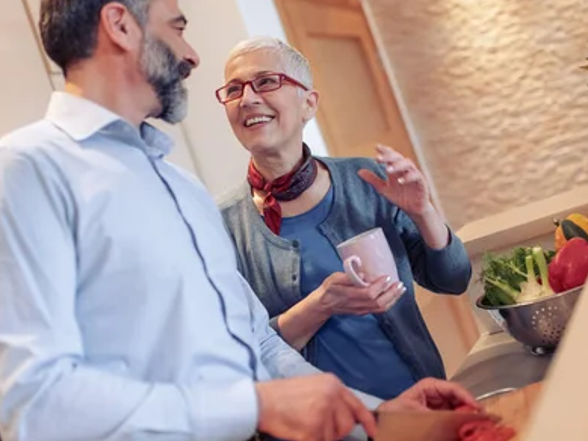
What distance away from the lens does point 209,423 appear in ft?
2.64

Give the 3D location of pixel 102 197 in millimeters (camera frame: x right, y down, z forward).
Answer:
(-202, -25, 882)

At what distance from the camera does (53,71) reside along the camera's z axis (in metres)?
2.20

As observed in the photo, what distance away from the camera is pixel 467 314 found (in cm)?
334

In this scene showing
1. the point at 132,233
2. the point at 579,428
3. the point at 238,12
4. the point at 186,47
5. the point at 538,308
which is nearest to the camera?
the point at 579,428

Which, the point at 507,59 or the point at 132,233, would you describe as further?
the point at 507,59

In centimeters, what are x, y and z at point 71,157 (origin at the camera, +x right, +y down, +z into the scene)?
(-24, -7, 90)

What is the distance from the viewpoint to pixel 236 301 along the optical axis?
99cm

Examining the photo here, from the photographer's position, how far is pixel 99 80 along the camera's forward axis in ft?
3.20

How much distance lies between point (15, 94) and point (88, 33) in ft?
3.89

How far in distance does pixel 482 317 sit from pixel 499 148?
1937 millimetres

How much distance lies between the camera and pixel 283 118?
147 centimetres

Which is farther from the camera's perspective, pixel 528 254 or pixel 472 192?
pixel 472 192

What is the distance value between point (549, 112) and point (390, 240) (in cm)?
224

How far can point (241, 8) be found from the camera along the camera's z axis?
2.46 metres

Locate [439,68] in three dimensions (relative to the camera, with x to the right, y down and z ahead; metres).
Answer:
(0.63, -0.66, 3.61)

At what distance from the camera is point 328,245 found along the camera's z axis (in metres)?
1.46

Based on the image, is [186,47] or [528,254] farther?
[528,254]

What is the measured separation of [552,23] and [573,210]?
198 centimetres

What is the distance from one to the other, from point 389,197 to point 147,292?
0.60 meters

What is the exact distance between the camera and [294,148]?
58.9 inches

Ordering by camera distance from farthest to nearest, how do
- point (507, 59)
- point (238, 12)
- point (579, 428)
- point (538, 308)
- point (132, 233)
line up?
1. point (507, 59)
2. point (238, 12)
3. point (538, 308)
4. point (132, 233)
5. point (579, 428)

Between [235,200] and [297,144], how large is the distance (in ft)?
0.52
